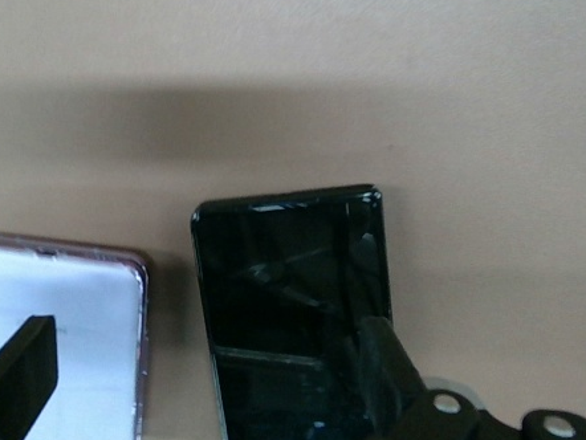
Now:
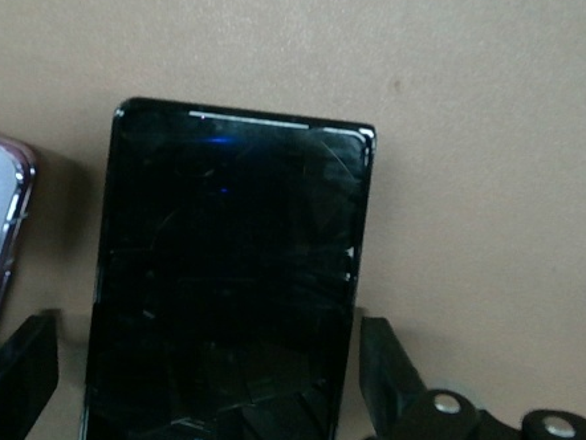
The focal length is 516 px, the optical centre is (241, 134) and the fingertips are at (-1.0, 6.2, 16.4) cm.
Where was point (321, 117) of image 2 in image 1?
[338, 185]
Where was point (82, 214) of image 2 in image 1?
[186, 289]
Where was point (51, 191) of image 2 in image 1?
[161, 282]
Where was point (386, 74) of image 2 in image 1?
[381, 141]
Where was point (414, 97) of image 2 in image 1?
[404, 154]
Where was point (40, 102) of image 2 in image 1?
[138, 219]
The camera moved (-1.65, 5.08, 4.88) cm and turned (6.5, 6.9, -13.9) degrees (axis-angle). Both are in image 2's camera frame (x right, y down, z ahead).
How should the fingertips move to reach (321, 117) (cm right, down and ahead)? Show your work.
Same point in image 1: (338, 185)
Lens distortion: small
With the camera's turn undone = (338, 185) rotated by (-6.5, -6.9, 13.9) degrees = (254, 258)
Disparity in y = 258 − 117 = 141 px
Pixels from centre = 258 − 134 = 124 px
Depth = (focal length × move down − pixels from centre × move ahead) / disparity = (516 × 5.08 − 124 × 4.88) / 141 = (2621.28 − 605.12) / 141 = 2016.16 / 141 = 14.3 cm
Right of the camera = (x − centre x) × depth / focal length = (321 − 241) × 14.3 / 516 = 2.2 cm
Down from the camera = (y − centre y) × depth / focal length = (117 − 134) × 14.3 / 516 = -0.5 cm
From the fingertips = (right, down, depth) − fingertips = (2.2, -0.5, 14.3) − (-1.0, 6.2, 16.4) = (3.2, -6.7, -2.1) cm
Between the fingers? no
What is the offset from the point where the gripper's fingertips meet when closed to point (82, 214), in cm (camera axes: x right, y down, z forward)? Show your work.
Same point in image 1: (186, 289)
Lens distortion: small
With the camera's turn undone = (186, 289) rotated by (-6.5, -6.9, 13.9) degrees = (73, 333)
Disparity in y = 333 − 214 = 119 px
Pixels from centre = 333 − 134 = 199 px
Depth = (focal length × move down − pixels from centre × move ahead) / disparity = (516 × 5.08 − 199 × 4.88) / 119 = (2621.28 − 971.12) / 119 = 1650.16 / 119 = 13.9 cm
Right of the camera = (x − centre x) × depth / focal length = (82 − 241) × 13.9 / 516 = -4.3 cm
Down from the camera = (y − centre y) × depth / focal length = (214 − 134) × 13.9 / 516 = 2.2 cm
From the fingertips = (right, down, depth) − fingertips = (-4.3, 2.2, 13.9) − (-1.0, 6.2, 16.4) = (-3.3, -4.0, -2.5) cm
Between the fingers? no
